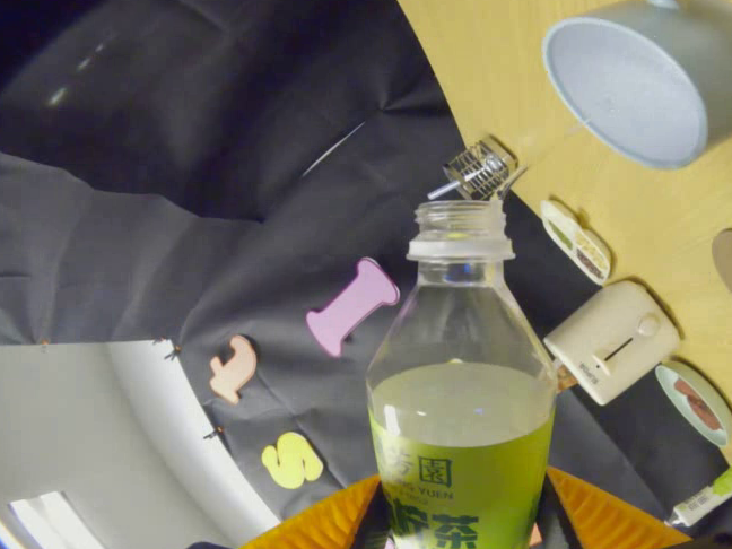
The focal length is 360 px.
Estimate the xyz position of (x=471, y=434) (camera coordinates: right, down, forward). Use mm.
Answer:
(26, 47, 82)

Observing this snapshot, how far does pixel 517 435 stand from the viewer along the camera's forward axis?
8.2 centimetres

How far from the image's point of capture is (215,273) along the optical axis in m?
1.205

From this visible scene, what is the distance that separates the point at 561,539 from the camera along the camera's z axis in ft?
0.212

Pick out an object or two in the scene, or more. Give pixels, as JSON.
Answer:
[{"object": "pale grey-blue cup", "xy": [670, 75]}]

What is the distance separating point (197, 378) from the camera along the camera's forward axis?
1.265 meters

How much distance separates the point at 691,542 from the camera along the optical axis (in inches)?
1.35

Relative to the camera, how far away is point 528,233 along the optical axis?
73.3cm

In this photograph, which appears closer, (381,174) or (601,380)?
(601,380)

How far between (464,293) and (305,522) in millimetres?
98

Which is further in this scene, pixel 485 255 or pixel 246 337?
pixel 246 337

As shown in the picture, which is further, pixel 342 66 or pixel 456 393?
pixel 342 66

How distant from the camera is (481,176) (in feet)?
1.805

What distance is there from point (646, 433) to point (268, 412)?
1.077 m

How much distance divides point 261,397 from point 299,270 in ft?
1.575

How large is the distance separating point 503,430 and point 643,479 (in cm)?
84.5

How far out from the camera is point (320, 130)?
0.950 m

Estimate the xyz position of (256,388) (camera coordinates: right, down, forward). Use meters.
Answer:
(-0.375, 0.399, 1.101)
